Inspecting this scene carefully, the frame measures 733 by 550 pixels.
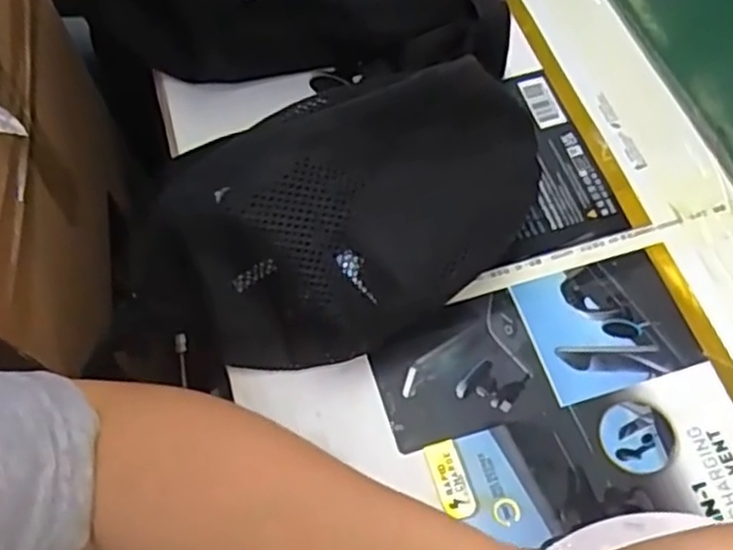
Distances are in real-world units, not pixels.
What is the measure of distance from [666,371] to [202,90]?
1.224 feet

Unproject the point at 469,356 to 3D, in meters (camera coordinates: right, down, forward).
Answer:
(0.060, 0.047, 0.421)

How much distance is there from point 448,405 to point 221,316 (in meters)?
0.138

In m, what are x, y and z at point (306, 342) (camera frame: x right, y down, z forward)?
(-0.035, 0.039, 0.420)

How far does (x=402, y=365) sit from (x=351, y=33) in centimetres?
25.7

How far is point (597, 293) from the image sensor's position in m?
0.438

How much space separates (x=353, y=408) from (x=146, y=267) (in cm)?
14.0

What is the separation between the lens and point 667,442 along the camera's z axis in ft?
1.297

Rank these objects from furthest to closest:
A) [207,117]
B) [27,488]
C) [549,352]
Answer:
[207,117] → [549,352] → [27,488]

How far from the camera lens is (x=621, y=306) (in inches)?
17.08

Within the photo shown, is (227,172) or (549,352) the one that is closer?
(227,172)

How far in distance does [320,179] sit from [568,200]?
18.0 centimetres

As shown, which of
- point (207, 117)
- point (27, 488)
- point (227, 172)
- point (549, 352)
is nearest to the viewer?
point (27, 488)

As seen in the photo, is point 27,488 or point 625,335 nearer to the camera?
point 27,488

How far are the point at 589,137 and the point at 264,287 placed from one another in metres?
0.244

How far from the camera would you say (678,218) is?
45.7cm

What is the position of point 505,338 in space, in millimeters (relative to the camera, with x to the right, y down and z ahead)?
(82, 38, 427)

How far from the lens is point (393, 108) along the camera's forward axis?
1.286ft

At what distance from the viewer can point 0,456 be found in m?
0.288

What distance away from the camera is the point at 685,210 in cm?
45.8

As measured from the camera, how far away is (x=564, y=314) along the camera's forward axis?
1.425 feet

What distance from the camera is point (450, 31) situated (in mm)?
487

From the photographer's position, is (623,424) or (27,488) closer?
(27,488)
